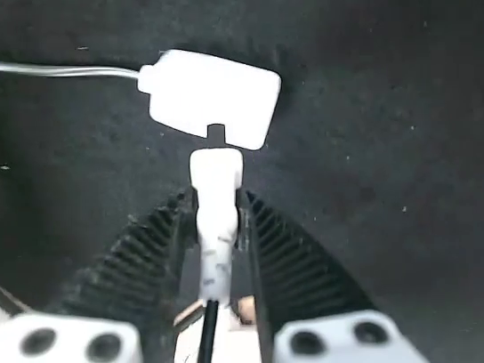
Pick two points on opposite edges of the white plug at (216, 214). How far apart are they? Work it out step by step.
Physical size ~ 4.4 cm
Endpoints: (216, 149), (216, 299)
Size in pixels = 299 - 149 = 150 px
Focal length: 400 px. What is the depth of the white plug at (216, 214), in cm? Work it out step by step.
Distance = focal length * physical size / size in pixels = 400 * 4.4 / 150 = 11.7 cm
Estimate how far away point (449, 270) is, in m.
0.233
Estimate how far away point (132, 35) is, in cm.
16.6
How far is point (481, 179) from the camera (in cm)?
19.7
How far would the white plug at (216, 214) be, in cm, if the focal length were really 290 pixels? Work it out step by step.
Distance = focal length * physical size / size in pixels = 290 * 4.4 / 150 = 8.5 cm
